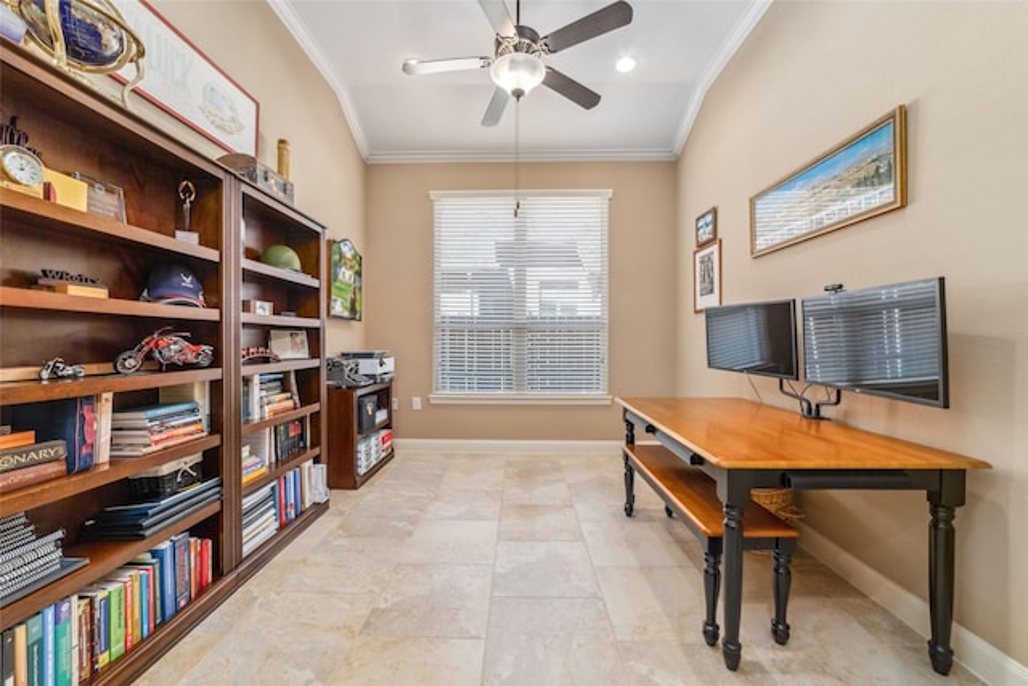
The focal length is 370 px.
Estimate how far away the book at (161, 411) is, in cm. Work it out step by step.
Edge pixels: (112, 417), (199, 405)
Physical span ≈ 32.6 cm
Apparent span = √((199 - 112)² + (417 - 405)²) = 88 px
Distance = focal length × physical span / apparent span = 370 × 32.6 / 88 = 137.1 cm
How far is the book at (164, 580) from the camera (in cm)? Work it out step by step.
Edge pixels: (159, 543), (171, 618)
Physical span ≈ 27.5 cm
Apparent span = √((171 - 159)² + (618 - 543)²) = 76 px
Distance = focal length × physical span / apparent span = 370 × 27.5 / 76 = 133.9 cm
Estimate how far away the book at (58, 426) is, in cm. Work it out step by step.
Edge pixels: (10, 424), (96, 424)
Physical span ≈ 26.0 cm
Apparent span = 96 - 10 = 86 px
Distance = focal length × physical span / apparent span = 370 × 26.0 / 86 = 111.9 cm
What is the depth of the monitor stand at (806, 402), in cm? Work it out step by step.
Edge pixels: (778, 389), (841, 400)
Physical span ≈ 31.3 cm
Apparent span = √((841 - 778)² + (400 - 389)²) = 64 px
Distance = focal length × physical span / apparent span = 370 × 31.3 / 64 = 181.0 cm
